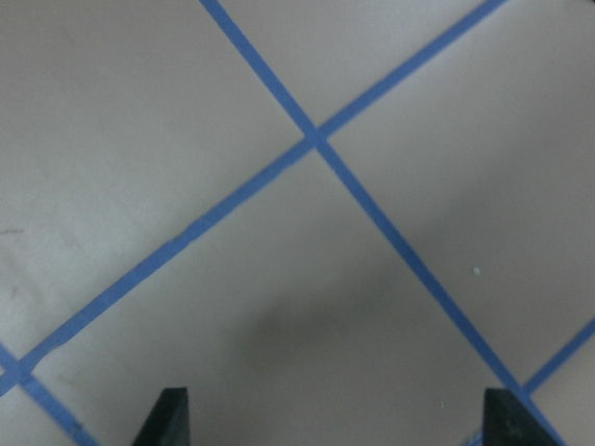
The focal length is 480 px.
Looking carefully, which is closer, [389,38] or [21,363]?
[21,363]

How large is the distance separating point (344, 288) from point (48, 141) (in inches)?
8.91

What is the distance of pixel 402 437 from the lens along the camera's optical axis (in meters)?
0.358

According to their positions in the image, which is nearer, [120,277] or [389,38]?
[120,277]

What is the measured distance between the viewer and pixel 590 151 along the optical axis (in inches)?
14.71

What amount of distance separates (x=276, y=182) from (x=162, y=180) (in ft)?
0.259

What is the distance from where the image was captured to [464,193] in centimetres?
36.1

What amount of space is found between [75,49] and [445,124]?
26.4cm

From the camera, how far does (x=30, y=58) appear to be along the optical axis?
1.044ft

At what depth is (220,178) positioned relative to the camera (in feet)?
1.103

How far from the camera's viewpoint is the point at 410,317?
1.170ft

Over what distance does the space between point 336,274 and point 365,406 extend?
100 mm

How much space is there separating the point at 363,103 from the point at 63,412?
0.974 ft

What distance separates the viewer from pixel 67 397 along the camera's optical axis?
0.324 meters

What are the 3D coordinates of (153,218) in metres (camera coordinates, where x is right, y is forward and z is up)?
(-0.099, 0.331, 0.003)

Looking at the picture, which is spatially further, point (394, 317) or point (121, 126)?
point (394, 317)

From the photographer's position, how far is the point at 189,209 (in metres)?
0.334

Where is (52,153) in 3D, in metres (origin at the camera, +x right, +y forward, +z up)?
(-0.164, 0.321, 0.046)

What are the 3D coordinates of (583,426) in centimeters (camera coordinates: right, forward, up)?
(22.5, 37.9, -16.1)

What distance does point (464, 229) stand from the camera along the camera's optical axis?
14.25 inches

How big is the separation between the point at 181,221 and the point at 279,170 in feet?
0.252
